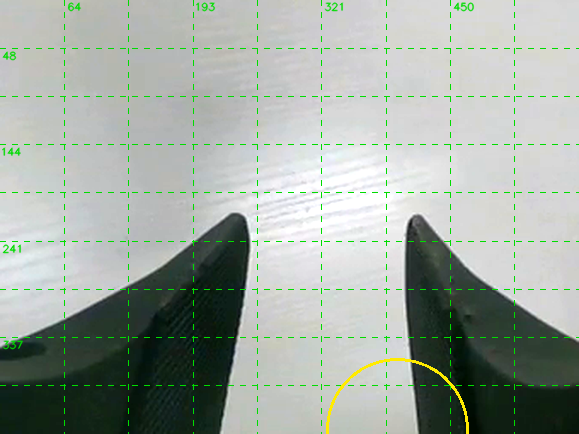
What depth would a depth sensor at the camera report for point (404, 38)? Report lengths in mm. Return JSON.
{"estimate_mm": 301}
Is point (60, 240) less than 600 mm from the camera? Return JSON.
{"estimate": true}
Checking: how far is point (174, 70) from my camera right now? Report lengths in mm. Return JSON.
{"estimate_mm": 261}
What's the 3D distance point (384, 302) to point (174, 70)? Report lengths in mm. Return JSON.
{"estimate_mm": 165}
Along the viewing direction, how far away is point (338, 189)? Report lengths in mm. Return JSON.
{"estimate_mm": 314}
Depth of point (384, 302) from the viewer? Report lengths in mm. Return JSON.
{"estimate_mm": 351}
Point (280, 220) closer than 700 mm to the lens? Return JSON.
{"estimate": true}
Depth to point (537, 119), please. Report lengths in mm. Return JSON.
{"estimate_mm": 356}
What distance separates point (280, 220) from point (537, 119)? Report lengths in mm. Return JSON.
{"estimate_mm": 159}
